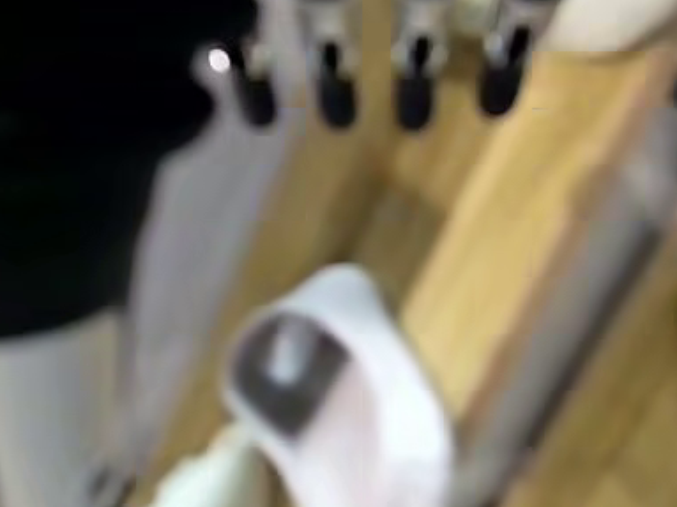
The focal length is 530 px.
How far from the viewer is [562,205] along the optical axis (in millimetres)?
184

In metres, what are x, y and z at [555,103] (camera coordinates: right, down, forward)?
(0.082, -0.057, 0.191)

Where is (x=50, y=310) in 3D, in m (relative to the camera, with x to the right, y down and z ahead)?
(-0.050, 0.009, 0.104)

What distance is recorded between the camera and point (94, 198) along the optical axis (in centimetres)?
8.8

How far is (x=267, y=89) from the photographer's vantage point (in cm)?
15.5

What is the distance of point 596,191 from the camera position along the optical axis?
180 millimetres

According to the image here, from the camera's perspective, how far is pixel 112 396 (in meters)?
0.136

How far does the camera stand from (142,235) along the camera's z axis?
0.109m

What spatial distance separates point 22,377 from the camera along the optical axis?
11.7 centimetres

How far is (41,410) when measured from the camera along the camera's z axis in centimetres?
12.6

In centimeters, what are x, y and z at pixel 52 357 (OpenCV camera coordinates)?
(-5.4, 1.9, 11.5)

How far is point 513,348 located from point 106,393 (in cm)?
13.8

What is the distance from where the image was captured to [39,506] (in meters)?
0.155
